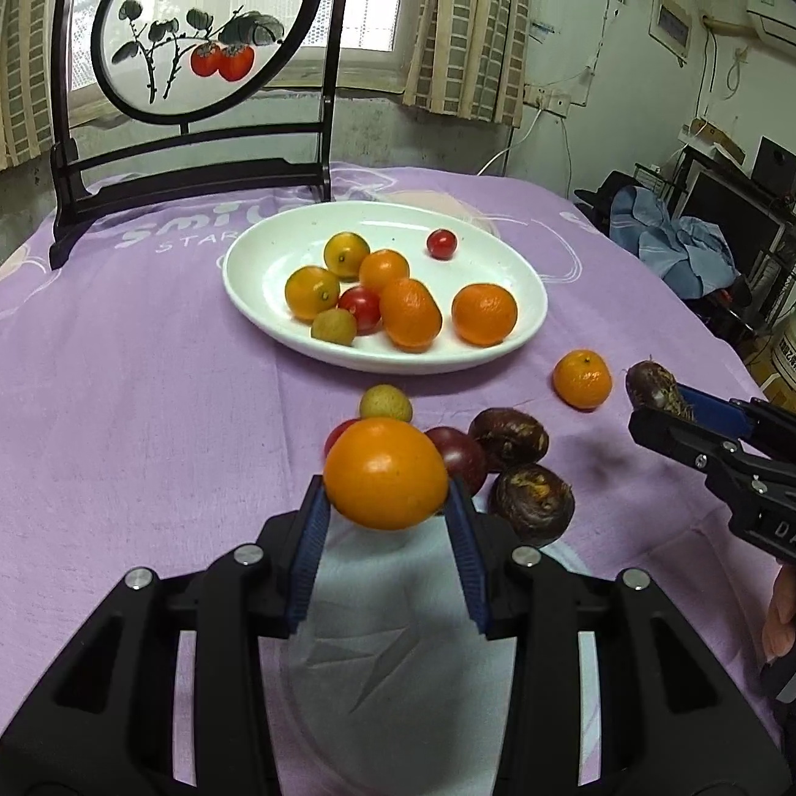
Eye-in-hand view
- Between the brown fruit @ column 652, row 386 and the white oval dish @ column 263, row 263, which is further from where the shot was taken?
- the white oval dish
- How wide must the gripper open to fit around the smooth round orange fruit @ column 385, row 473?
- 1.4 in
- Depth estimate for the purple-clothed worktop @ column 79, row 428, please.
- 6.7 in
